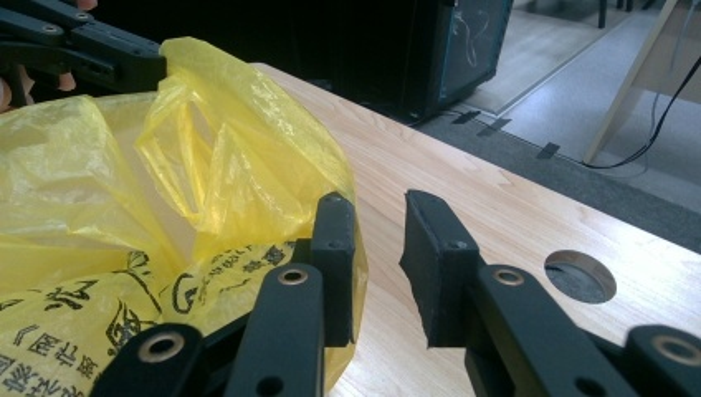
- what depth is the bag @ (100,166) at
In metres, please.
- 0.160 metres.
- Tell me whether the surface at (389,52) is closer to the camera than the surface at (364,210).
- No.
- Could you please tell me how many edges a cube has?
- Twelve edges
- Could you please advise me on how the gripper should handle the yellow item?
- Grip it gently by the rim and avoid pulling hard, as the thin material could tear.
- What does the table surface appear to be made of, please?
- Wood or wood-effect laminate
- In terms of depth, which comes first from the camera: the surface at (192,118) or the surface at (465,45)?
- The surface at (192,118).
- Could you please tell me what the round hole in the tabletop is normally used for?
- It is normally used for passing cables through the desk.
